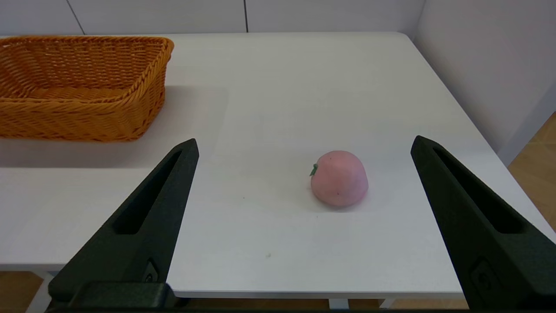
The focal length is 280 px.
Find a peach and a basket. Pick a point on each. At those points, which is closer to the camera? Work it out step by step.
Peach: pixel (339, 178), depth ~ 27.0 cm
Basket: pixel (82, 86), depth ~ 48.2 cm
Compare the depths: 27.0 < 48.2
Closer to the camera: peach
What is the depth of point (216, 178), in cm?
32.7
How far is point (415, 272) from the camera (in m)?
0.239
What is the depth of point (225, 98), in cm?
45.6
